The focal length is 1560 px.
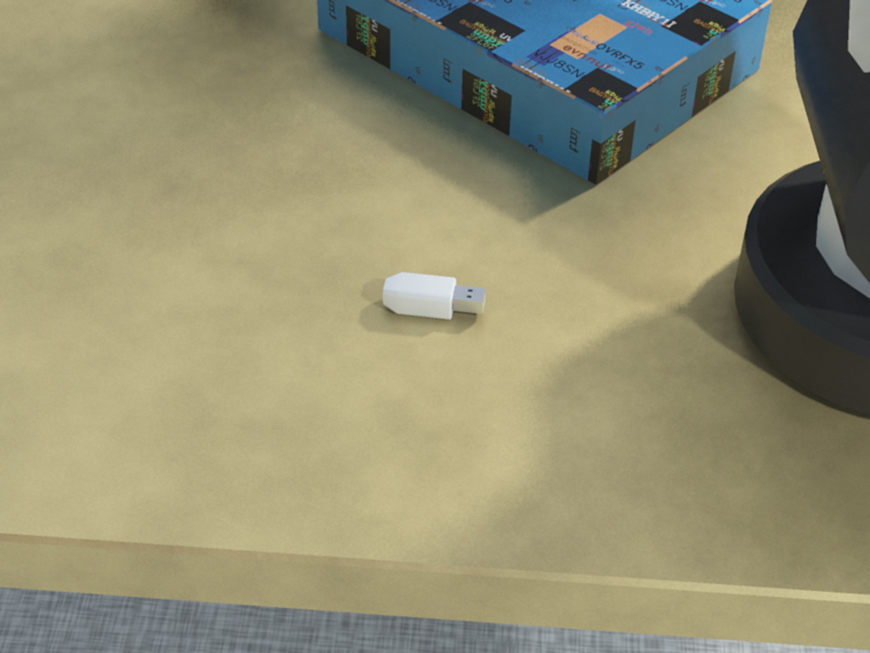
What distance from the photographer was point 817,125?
0.551 meters

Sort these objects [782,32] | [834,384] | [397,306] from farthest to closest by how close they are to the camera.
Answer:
[782,32]
[397,306]
[834,384]

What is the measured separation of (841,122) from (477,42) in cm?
20.3

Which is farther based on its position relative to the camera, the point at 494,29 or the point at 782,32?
the point at 782,32

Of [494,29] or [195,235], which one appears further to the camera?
[494,29]

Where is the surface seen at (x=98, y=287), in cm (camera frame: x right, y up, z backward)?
(-13.4, 1.5, -61.8)

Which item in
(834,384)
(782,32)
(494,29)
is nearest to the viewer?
(834,384)

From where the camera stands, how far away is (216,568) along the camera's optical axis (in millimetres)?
529

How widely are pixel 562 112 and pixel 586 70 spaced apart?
0.071ft

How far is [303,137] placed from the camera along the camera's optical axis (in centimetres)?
69.2

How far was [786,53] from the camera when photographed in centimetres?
74.7

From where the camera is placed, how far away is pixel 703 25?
2.273 ft

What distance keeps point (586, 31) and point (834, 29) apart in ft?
0.527

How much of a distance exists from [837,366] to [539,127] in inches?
7.15

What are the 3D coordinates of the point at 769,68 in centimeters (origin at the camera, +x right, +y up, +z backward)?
(15.8, 12.2, -73.7)

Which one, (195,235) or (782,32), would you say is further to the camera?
(782,32)

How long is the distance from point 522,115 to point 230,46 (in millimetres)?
155

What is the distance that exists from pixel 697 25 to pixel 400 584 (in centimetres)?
30.4

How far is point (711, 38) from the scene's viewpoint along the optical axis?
2.247ft

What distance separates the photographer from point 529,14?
0.697 meters

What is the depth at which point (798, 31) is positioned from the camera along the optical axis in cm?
58.0

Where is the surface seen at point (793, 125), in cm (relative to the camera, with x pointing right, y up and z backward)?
(16.2, 9.1, -70.5)

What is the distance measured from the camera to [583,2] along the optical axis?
70.5 cm
